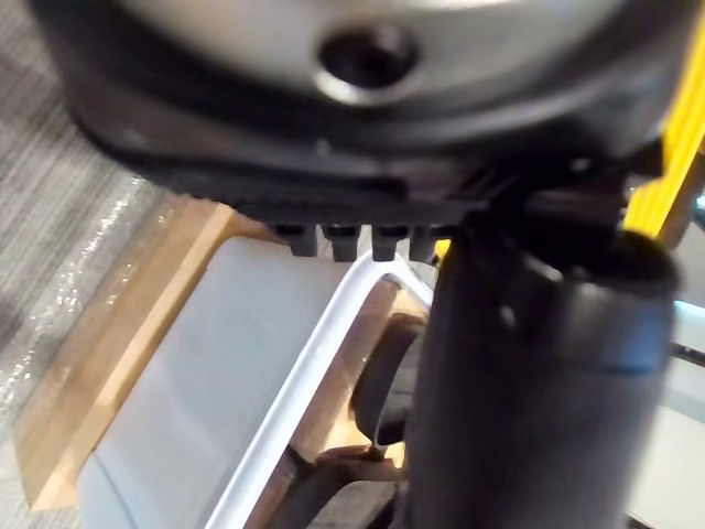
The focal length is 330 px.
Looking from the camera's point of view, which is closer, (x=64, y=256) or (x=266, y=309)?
(x=266, y=309)

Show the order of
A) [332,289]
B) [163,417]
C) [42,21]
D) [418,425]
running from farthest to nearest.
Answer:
[163,417] > [332,289] > [418,425] > [42,21]

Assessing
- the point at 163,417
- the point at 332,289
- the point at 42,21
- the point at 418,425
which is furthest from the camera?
the point at 163,417

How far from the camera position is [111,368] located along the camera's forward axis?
51.1cm

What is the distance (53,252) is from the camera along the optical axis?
54.2 centimetres

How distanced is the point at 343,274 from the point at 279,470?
21.3 centimetres

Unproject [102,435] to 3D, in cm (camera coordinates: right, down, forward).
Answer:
(-41.9, 24.3, 52.0)

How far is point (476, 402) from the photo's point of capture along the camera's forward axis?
52mm

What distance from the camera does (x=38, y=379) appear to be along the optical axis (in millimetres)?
585

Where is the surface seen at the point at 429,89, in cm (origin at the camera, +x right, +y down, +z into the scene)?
(0.8, -2.6, 4.5)

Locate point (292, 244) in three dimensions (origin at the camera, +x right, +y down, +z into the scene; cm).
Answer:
(-2.7, -1.4, 12.0)

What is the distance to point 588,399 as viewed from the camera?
44 millimetres

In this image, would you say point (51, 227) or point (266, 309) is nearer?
point (266, 309)

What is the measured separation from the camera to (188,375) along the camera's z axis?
444mm

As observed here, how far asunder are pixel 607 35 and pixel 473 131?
18 mm

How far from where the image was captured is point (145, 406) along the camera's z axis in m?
0.481

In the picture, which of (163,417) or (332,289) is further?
(163,417)

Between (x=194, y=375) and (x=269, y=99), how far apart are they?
0.470 metres

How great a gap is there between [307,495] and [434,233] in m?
0.334

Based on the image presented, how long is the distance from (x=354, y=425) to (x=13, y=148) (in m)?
0.620

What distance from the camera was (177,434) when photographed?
16.33 inches

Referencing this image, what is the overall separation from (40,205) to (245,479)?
53.5 cm

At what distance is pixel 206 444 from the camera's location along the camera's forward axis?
0.374m
